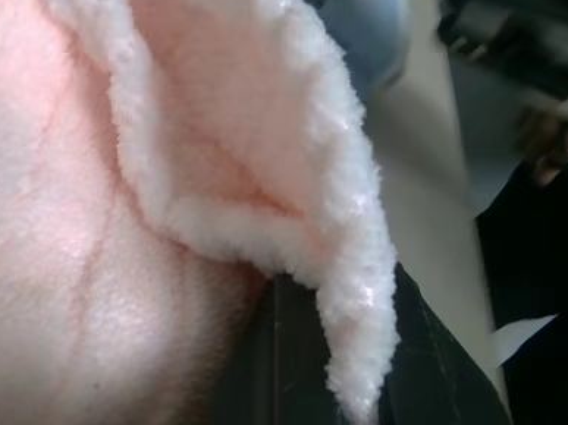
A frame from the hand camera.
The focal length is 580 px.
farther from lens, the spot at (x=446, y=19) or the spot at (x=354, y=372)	the spot at (x=446, y=19)
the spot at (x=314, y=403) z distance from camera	61 mm
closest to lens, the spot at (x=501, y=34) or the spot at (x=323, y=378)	the spot at (x=323, y=378)
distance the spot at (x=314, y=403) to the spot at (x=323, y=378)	3 mm
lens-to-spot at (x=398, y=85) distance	344 mm
